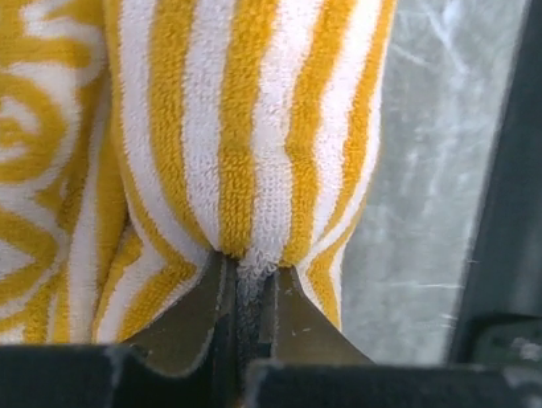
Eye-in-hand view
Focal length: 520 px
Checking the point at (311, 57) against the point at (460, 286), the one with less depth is the point at (311, 57).
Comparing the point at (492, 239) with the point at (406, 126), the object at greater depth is the point at (492, 239).
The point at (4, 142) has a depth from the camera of 0.136 metres.
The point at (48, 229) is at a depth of 0.148 metres.
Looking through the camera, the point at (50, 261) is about 0.151 metres away.
